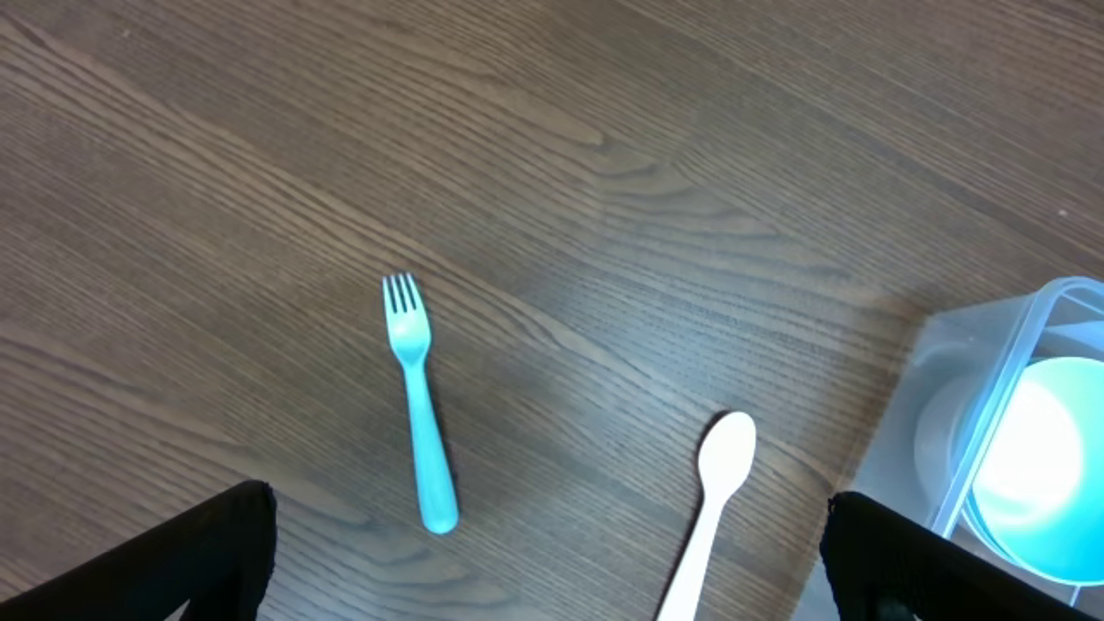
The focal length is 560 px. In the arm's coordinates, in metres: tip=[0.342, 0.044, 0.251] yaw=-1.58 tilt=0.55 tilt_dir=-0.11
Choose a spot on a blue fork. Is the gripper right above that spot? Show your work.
Blue fork: pixel (404, 309)
Where the gripper would land: (524, 403)
Offset right in the image ≈ -0.075 m
Offset up in the image ≈ 0.057 m
Image right, in the arm's axes = (cos(yaw), sin(yaw)) = (cos(-1.58), sin(-1.58)) = (-0.009, -1.000)
Image up, in the arm's axes = (-sin(yaw), cos(yaw)) = (1.000, -0.009)
Move = offset right * image right + offset up * image up = -0.075 * (-0.009, -1.000) + 0.057 * (1.000, -0.009) = (0.058, 0.074) m
Target = tip + move = (0.342, 0.044) + (0.058, 0.074) = (0.400, 0.118) m
Length of the move = sqrt(0.058^2 + 0.074^2) = 0.094 m
Lined up (within 0.02 m)? 0.094 >= 0.02, so no
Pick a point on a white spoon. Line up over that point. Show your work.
White spoon: pixel (727, 451)
Where the gripper would land: (524, 403)
Offset right in the image ≈ 0.125 m
Offset up in the image ≈ -0.028 m
Image right, in the arm's axes = (cos(yaw), sin(yaw)) = (cos(-1.58), sin(-1.58)) = (-0.009, -1.000)
Image up, in the arm's axes = (-sin(yaw), cos(yaw)) = (1.000, -0.009)
Move = offset right * image right + offset up * image up = 0.125 * (-0.009, -1.000) + (-0.028) * (1.000, -0.009) = (-0.029, -0.125) m
Target = tip + move = (0.342, 0.044) + (-0.029, -0.125) = (0.313, -0.081) m
Length of the move = sqrt((-0.029)^2 + (-0.125)^2) = 0.128 m
Lined up already (within 0.02 m)? 0.128 >= 0.02, so no
